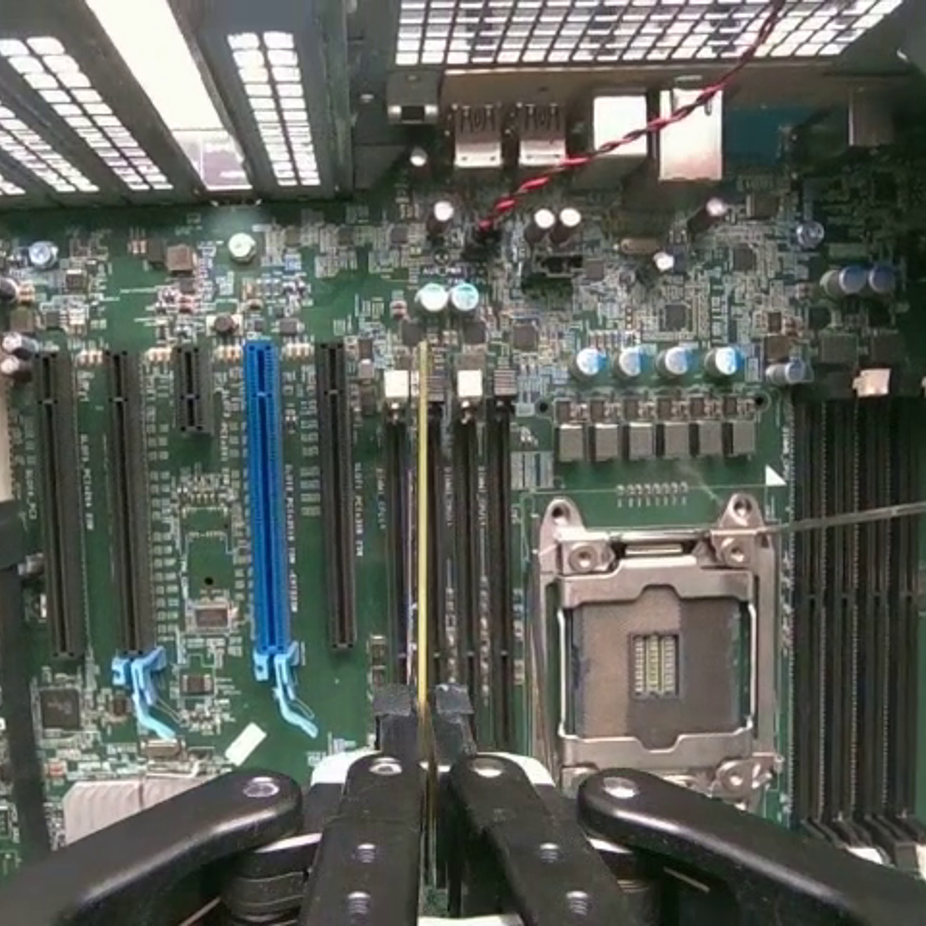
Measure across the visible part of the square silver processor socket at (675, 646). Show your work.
Actual size ~ 7.7 cm
Edge pixels: (529, 645), (776, 648)
Apparent size = sqrt((776 - 529)**2 + (648 - 645)**2) = 247 px
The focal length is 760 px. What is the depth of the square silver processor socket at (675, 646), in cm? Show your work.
Distance = focal length * actual size / apparent size = 760 * 7.7 / 247 = 23.7 cm
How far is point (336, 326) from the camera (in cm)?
22.7
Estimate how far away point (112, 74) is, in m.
0.145
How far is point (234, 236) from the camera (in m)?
0.223
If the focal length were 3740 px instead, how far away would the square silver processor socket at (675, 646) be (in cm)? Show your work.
Distance = focal length * actual size / apparent size = 3740 * 7.7 / 247 = 116.6 cm
